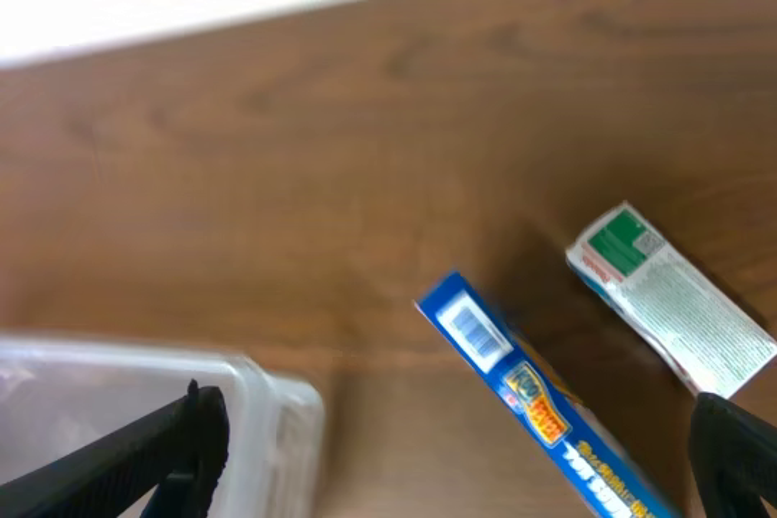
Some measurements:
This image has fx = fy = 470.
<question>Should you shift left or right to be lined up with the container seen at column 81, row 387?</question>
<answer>left</answer>
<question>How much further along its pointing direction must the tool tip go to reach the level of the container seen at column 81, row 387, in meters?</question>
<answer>~0.216 m</answer>
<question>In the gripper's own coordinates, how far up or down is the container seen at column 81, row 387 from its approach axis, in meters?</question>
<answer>0.175 m down</answer>
